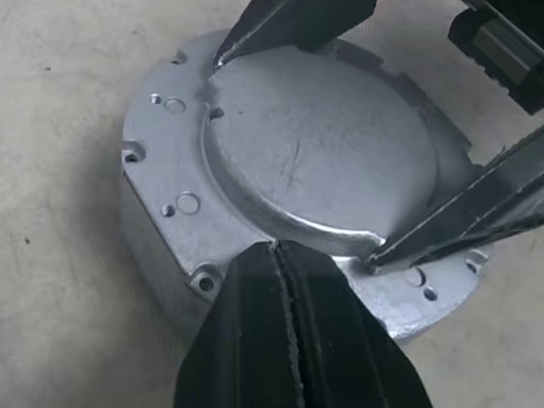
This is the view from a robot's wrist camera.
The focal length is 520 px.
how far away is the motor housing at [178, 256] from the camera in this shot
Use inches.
~3.5 in.
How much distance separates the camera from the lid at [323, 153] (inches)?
~4.2 in.
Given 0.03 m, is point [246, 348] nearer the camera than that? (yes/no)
No.
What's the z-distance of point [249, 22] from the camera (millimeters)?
~121 mm.
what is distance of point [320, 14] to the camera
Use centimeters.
~12.9 cm.
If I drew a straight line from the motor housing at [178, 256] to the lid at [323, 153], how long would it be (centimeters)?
~3.8 cm.
